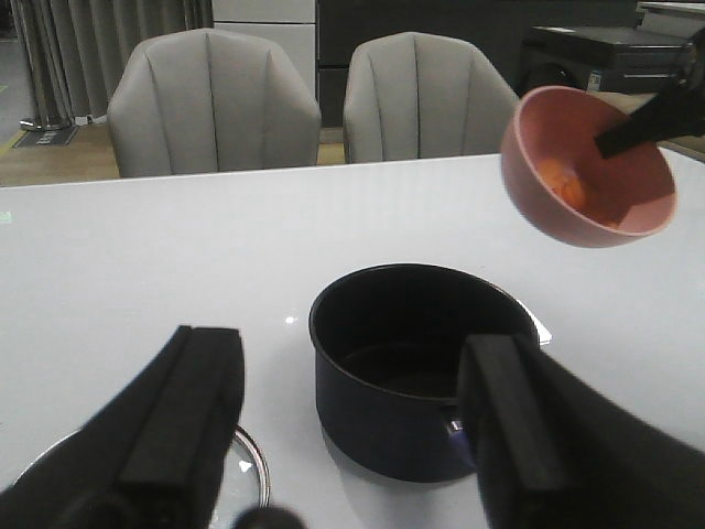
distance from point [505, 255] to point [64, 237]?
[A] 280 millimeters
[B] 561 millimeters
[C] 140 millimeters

[B] 561 millimeters

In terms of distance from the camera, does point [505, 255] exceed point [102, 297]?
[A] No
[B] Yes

[B] Yes

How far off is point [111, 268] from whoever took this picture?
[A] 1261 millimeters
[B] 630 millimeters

[B] 630 millimeters

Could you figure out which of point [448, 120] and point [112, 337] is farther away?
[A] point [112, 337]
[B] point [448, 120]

[B] point [448, 120]

